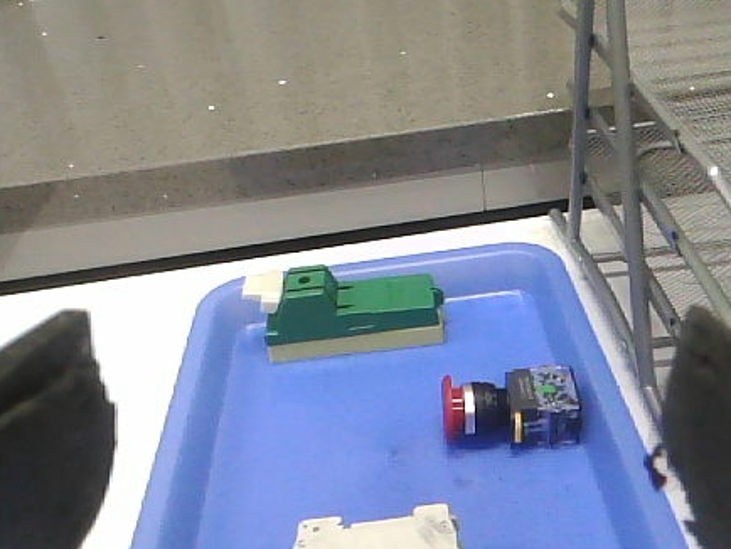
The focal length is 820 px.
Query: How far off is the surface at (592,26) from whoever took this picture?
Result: Looks like 19.0 inches.
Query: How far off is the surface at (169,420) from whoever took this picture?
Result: Looks like 19.5 inches.
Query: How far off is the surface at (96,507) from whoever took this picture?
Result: Looks like 4.1 inches.
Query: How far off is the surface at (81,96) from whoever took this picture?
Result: Looks like 31.4 inches.
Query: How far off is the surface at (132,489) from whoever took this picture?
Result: Looks like 19.5 inches.
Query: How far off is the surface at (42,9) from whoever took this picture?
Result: Looks like 44.3 inches.
